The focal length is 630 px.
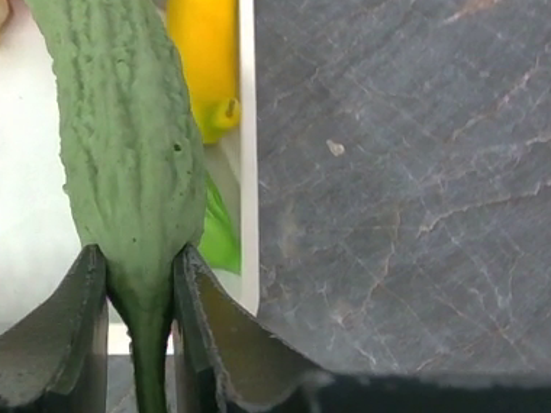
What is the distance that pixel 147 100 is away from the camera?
0.144m

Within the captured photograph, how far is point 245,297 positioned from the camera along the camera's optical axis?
223 mm

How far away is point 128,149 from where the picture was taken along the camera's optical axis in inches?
5.38

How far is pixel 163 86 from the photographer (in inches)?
5.82

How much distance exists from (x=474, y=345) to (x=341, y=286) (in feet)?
0.194

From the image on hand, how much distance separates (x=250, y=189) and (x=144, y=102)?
89mm

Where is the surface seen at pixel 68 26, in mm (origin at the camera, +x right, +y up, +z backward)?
(-52, 45, -150)

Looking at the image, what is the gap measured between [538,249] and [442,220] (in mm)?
41

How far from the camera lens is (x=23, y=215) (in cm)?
31.4

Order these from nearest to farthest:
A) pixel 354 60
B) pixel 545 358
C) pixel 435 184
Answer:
pixel 545 358 < pixel 435 184 < pixel 354 60

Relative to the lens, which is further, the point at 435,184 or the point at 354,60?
the point at 354,60

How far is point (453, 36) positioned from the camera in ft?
1.139

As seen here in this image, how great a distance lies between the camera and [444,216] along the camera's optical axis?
0.311 metres

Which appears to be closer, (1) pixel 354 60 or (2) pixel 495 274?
(2) pixel 495 274

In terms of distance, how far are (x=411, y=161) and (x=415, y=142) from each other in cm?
1.0

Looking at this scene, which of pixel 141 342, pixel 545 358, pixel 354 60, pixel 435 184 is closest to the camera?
pixel 141 342

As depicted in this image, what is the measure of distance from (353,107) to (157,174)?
0.212 metres

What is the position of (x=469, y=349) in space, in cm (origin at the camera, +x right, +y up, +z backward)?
(8.0, -6.1, -28.9)

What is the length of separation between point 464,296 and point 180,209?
19.3 cm

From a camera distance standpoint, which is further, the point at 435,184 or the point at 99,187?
the point at 435,184

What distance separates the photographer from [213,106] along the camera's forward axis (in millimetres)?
280

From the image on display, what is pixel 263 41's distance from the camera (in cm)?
35.2

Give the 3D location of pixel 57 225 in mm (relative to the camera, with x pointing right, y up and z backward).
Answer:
(-113, -10, -311)
